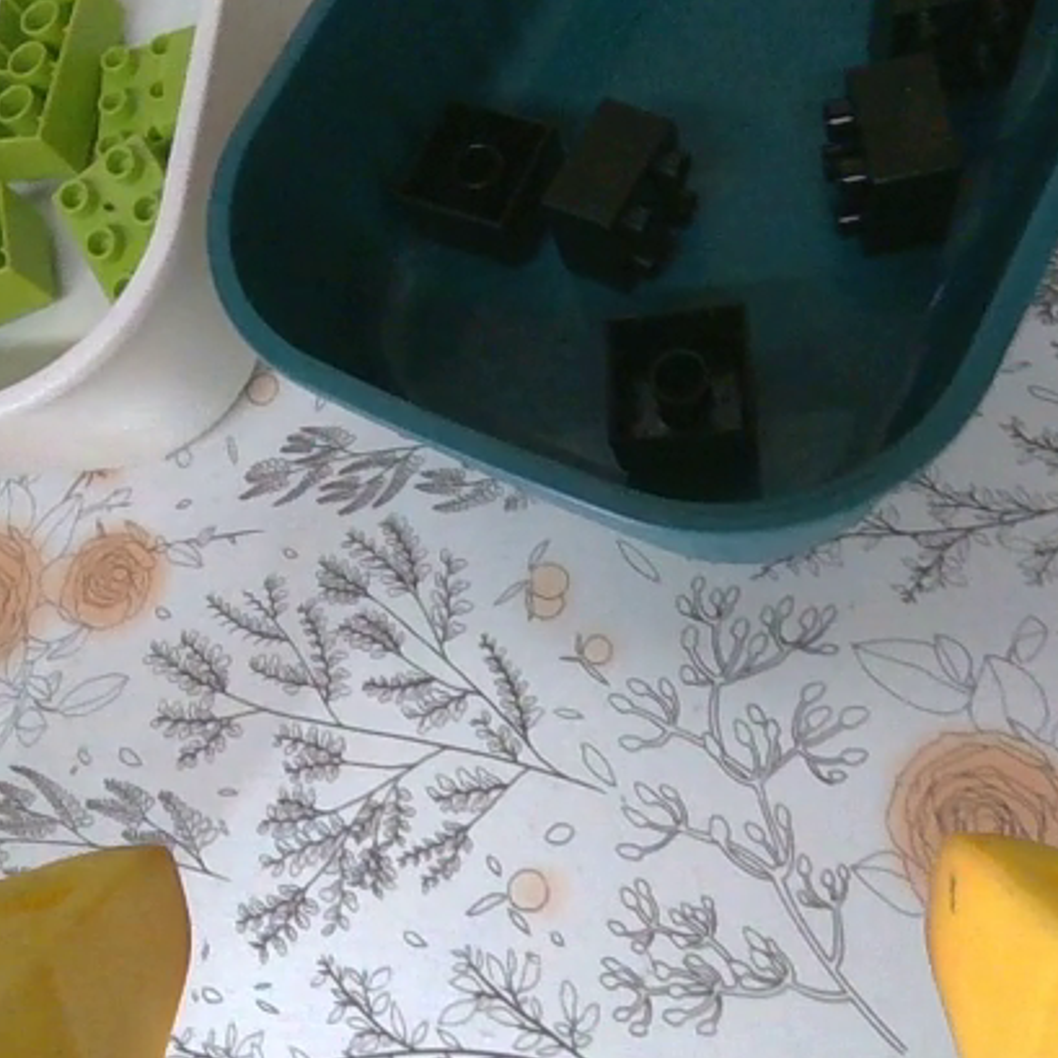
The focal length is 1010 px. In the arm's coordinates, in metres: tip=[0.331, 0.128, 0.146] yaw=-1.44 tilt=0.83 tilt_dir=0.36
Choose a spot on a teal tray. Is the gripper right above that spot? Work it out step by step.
Teal tray: at (746, 71)
Going straight down, the gripper lands at: (701, 891)
Gap right in the image: about 0.027 m
Gap up in the image: about 0.205 m
Image right, in the arm's axes = (cos(yaw), sin(yaw)) = (cos(-1.44), sin(-1.44)) = (0.130, -0.991)
Image up, in the arm's axes = (-sin(yaw), cos(yaw)) = (0.991, 0.130)
Move = gap right * image right + gap up * image up = 0.027 * (0.130, -0.991) + 0.205 * (0.991, 0.130) = (0.207, 0.000) m
New position = tip + move = (0.331, 0.128) + (0.207, 0.000) = (0.538, 0.128) m
Distance to move = sqrt(0.207^2 + 0.000^2) = 0.207 m
Lined up (within 0.02 m)? 0.207 >= 0.02, so no
